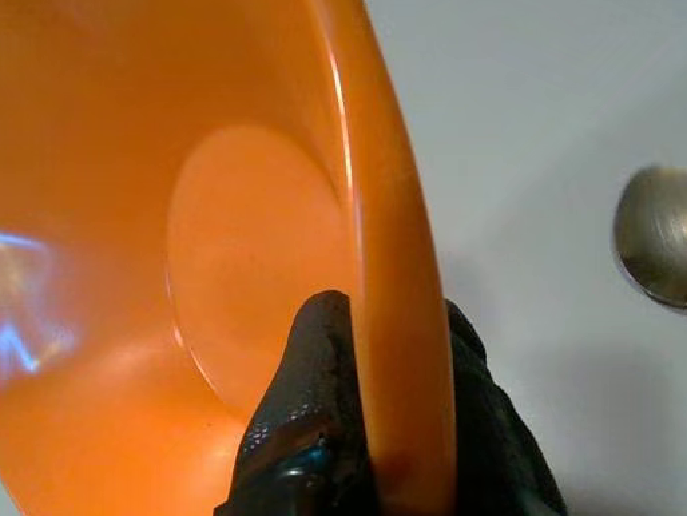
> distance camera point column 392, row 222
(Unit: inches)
2.2
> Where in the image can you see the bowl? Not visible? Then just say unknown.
column 171, row 221
